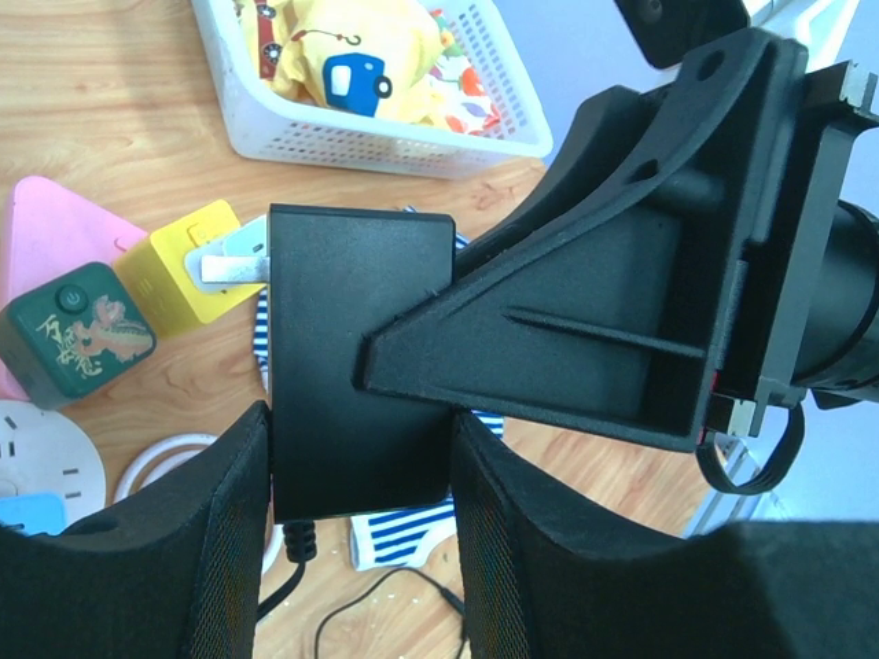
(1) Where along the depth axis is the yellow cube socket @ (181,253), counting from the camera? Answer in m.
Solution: By my estimate, the yellow cube socket @ (181,253) is 0.335 m from the camera.
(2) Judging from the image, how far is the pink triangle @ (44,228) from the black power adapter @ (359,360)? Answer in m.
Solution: The pink triangle and the black power adapter sit about 0.294 m from each other.
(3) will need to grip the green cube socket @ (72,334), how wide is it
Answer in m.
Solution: Edge to edge, the green cube socket @ (72,334) spans 0.072 m.
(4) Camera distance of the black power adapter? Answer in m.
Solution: Relative to the camera, the black power adapter sits at a depth of 0.134 m.
